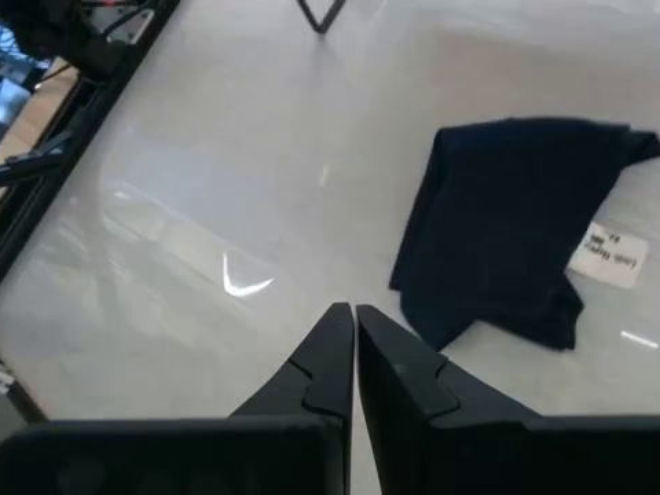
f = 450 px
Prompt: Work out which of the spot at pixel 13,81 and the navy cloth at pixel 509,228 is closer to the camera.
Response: the navy cloth at pixel 509,228

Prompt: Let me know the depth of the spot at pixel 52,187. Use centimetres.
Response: 55.2cm

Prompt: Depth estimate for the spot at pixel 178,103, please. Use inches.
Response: 20.4in

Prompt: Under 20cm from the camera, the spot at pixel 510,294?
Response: no

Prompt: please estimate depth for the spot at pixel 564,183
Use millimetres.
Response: 292mm

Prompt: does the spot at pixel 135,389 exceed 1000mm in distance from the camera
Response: no

